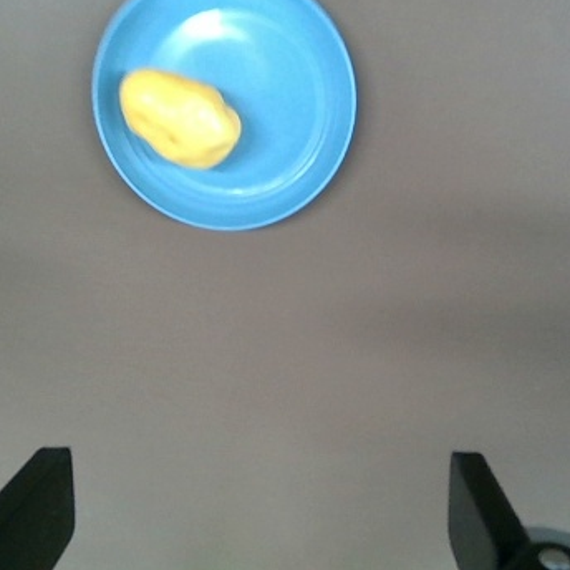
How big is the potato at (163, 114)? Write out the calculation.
Real size ≈ 8.8 cm
Edge pixels: (120, 99), (237, 140)
Size in pixels = sqrt((237 - 120)^2 + (140 - 99)^2) = 124 px
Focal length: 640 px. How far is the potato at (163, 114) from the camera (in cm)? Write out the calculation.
Distance = focal length * real size / size in pixels = 640 * 8.8 / 124 = 45.4 cm
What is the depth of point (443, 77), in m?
0.502
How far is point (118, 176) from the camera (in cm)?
52.3
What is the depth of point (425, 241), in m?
0.539
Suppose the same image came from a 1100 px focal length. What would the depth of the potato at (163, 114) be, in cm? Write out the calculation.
Distance = focal length * real size / size in pixels = 1100 * 8.8 / 124 = 78.1 cm
